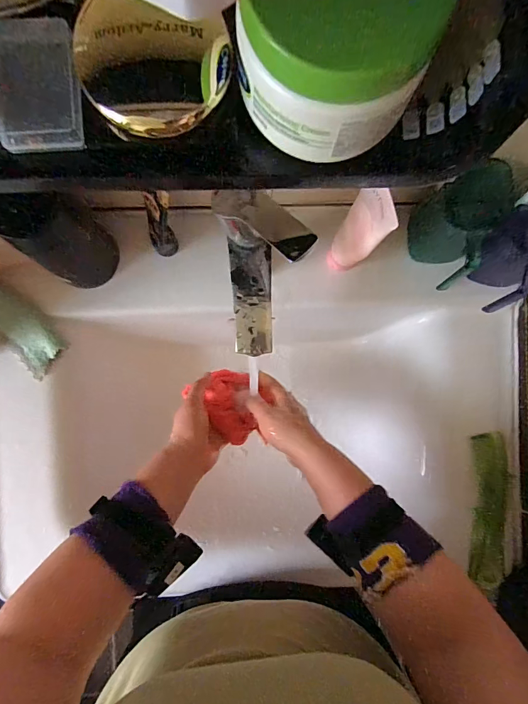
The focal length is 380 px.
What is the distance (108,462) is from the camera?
21.43 inches

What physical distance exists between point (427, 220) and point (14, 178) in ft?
1.44

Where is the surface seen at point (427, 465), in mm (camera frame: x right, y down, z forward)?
(240, 175, 542)

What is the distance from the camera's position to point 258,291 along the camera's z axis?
0.39m

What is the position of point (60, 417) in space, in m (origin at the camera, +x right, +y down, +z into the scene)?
(-0.279, 0.095, 0.496)

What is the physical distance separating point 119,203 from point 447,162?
34.9 centimetres

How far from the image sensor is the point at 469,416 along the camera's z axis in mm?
521

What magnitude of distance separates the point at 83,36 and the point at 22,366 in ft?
1.29

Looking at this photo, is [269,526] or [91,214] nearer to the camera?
[91,214]

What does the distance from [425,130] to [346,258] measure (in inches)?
9.39

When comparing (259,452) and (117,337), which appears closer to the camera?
(117,337)

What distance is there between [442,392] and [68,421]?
0.53 m

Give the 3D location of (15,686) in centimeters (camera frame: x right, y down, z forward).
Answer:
(-17.4, 23.2, 21.7)

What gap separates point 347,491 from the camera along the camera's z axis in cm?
37.1

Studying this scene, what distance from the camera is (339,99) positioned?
0.20 metres

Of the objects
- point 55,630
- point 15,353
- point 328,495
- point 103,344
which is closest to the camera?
point 55,630

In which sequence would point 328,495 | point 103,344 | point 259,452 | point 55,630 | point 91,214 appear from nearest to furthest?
1. point 55,630
2. point 328,495
3. point 91,214
4. point 103,344
5. point 259,452

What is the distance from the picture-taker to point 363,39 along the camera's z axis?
0.598 ft

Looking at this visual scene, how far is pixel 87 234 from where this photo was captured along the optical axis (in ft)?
1.48

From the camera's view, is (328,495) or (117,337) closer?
(328,495)

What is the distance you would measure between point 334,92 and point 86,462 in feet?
1.69

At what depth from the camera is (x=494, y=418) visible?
0.52 metres

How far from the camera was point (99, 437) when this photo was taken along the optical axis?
53.9 centimetres
